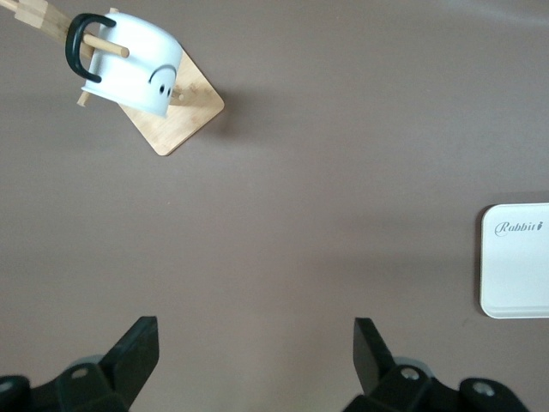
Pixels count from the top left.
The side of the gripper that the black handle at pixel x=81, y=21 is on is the left.
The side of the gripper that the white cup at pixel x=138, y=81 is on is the left.
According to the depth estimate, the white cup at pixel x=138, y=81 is thirty-four centimetres from the camera.
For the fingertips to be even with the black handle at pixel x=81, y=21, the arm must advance seventeen centimetres.
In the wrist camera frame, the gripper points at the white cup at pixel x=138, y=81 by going up.
